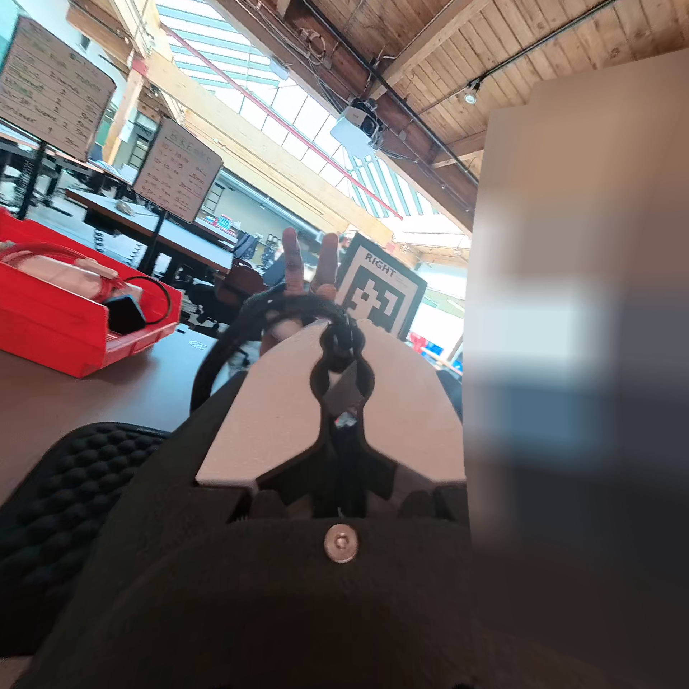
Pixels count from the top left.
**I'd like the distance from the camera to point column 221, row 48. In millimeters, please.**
About 4595 mm

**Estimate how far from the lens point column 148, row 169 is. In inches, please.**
About 46.0 in

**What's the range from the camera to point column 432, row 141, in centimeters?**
About 416.3 cm

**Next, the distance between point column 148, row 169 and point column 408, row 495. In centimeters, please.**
About 155.7 cm

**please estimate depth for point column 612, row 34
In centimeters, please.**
About 204.9 cm

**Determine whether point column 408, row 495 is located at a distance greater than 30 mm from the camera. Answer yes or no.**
Yes

